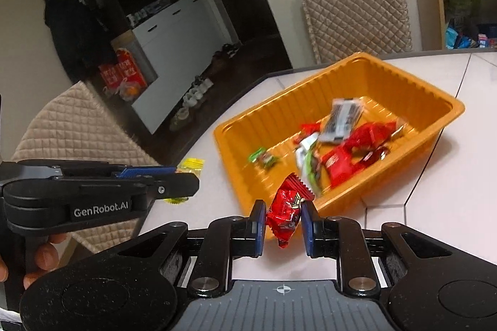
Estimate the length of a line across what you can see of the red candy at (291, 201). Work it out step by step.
Actual size: about 3.3 cm
Edges: (273, 234), (302, 182)
Size in the image = sqrt((302 - 273)^2 + (234 - 182)^2) = 60 px
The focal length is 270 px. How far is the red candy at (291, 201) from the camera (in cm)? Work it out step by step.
Depth = focal length * actual size / size in the image = 270 * 3.3 / 60 = 14.8 cm
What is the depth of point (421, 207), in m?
0.261
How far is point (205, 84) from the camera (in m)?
2.459
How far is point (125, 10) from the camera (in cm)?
176.8
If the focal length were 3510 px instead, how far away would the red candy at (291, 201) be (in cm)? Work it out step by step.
Depth = focal length * actual size / size in the image = 3510 * 3.3 / 60 = 193.1 cm
